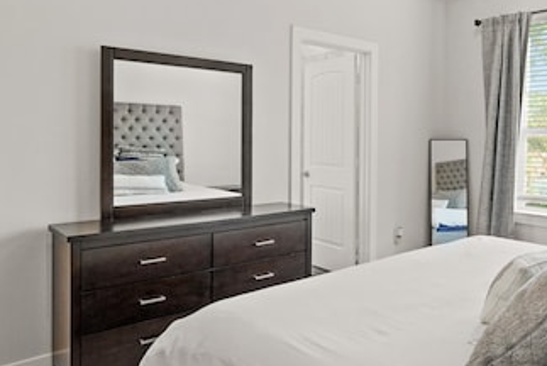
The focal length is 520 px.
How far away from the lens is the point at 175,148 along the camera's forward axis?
10.6ft

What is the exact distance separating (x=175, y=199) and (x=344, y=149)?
1.77 m

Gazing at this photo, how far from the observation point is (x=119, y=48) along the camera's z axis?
9.84ft

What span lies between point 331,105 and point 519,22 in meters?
1.77

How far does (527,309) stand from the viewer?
1152mm

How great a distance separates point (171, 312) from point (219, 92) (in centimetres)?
136

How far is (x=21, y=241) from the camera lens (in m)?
2.86

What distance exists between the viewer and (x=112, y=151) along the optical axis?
3.02m

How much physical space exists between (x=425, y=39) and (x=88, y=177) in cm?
316

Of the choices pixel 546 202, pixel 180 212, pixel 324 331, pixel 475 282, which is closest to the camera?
pixel 324 331

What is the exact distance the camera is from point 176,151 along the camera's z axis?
3.25 m

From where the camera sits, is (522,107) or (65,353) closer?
(65,353)

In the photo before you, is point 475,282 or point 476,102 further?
point 476,102

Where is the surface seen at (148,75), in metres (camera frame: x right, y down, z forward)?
(-0.71, -0.63, 3.11)

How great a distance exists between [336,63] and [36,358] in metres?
3.07

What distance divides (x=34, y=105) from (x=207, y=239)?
3.66ft

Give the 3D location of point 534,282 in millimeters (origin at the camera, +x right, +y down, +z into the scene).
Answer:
(613, 234, 1163)

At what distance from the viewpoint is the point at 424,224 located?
477 cm

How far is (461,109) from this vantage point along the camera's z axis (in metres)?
4.59

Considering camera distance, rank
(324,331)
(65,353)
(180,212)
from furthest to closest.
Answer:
(180,212) > (65,353) > (324,331)

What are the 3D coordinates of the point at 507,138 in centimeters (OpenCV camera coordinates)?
(196, -37, 409)

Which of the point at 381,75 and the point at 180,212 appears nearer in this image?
the point at 180,212

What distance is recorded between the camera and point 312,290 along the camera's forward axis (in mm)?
1955
